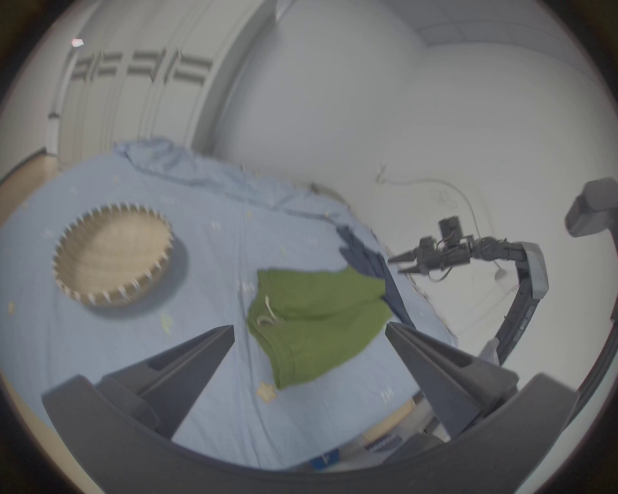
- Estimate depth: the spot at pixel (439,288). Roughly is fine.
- 0.83 metres
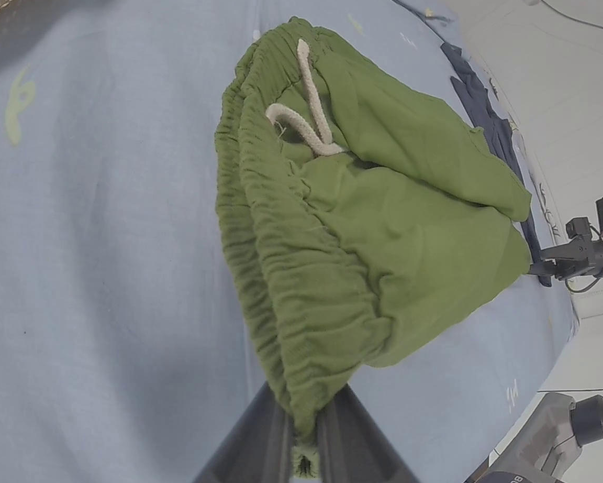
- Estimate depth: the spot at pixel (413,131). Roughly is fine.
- 0.18 metres
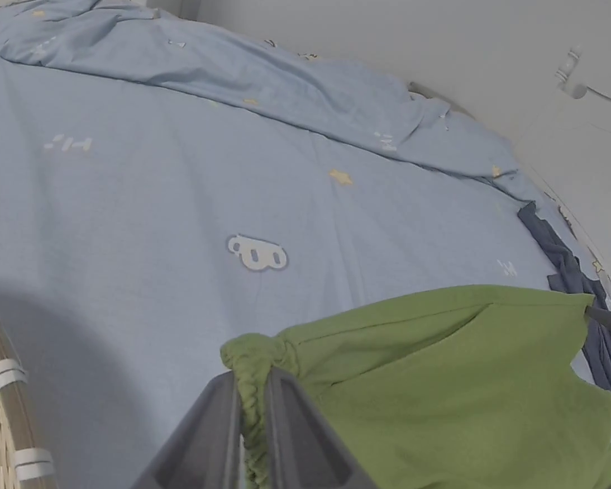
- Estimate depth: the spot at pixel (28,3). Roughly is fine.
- 0.31 metres
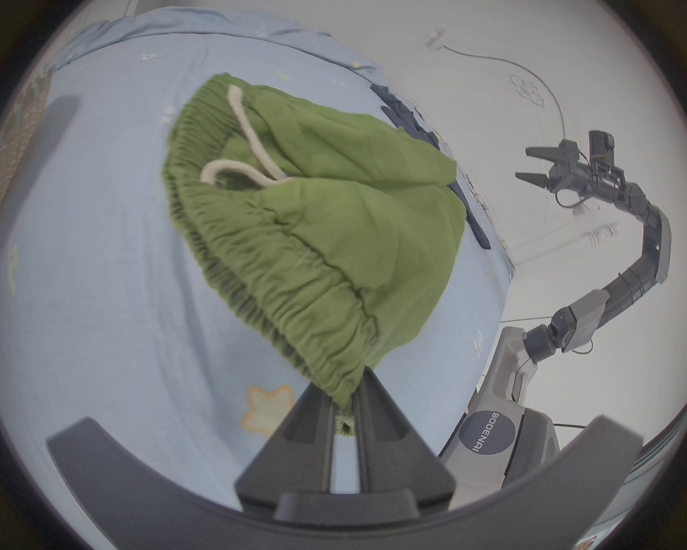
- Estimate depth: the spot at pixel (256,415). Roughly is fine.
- 0.08 metres
